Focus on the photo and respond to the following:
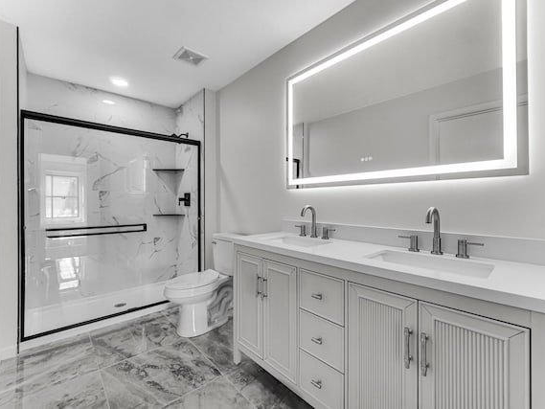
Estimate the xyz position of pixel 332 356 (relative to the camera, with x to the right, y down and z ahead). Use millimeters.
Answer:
(276, 692, 1207)

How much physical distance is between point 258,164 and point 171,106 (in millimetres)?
1906

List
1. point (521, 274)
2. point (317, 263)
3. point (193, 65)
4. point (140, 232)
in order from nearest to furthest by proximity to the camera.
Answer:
1. point (521, 274)
2. point (317, 263)
3. point (193, 65)
4. point (140, 232)

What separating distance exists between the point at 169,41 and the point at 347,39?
1.42 m

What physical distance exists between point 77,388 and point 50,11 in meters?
2.46

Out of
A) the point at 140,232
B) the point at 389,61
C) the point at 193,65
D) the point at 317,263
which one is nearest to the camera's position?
the point at 317,263

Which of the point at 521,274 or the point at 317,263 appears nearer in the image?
the point at 521,274

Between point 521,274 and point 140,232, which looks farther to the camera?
point 140,232

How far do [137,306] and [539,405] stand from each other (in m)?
2.93

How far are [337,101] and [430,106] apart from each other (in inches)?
25.6

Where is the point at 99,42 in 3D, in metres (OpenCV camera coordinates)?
(-1.40, -1.31, 2.21)

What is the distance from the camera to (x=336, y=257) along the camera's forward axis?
120 cm

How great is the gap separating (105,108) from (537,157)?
12.4 ft

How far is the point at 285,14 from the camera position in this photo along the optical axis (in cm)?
186

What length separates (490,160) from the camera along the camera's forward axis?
46.8 inches

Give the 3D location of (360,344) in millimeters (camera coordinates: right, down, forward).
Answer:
(367, 580, 1098)

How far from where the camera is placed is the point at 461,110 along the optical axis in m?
1.27

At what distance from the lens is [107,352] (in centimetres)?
204

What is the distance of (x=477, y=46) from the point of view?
1227mm

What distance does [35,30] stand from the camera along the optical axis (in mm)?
2064

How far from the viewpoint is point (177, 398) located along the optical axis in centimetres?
154

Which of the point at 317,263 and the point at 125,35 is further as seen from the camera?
the point at 125,35

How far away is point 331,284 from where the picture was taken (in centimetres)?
121
